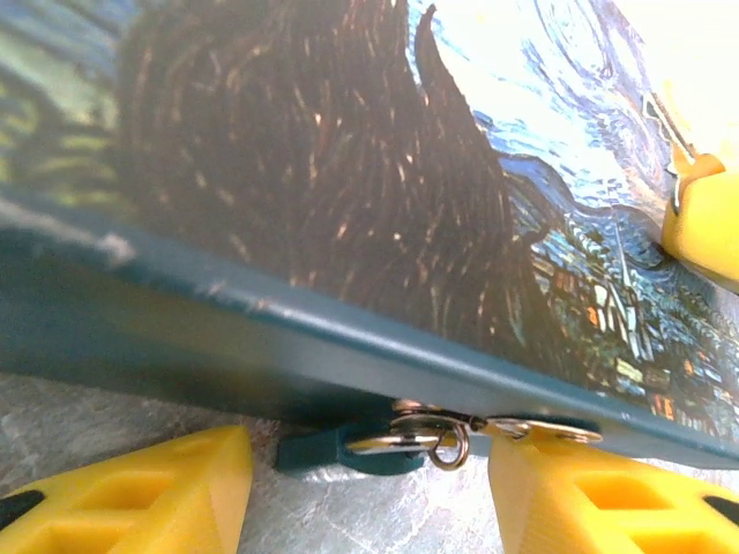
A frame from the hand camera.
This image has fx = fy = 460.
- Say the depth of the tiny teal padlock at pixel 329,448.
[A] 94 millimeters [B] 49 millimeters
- A
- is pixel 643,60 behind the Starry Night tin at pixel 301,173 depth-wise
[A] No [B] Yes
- B
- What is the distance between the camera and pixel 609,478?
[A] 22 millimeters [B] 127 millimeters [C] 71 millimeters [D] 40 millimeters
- C
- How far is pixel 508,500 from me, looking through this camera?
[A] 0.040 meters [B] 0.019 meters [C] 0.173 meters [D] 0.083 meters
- D
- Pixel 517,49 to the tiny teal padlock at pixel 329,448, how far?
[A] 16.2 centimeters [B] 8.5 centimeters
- B
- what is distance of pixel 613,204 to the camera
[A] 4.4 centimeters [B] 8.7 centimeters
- B
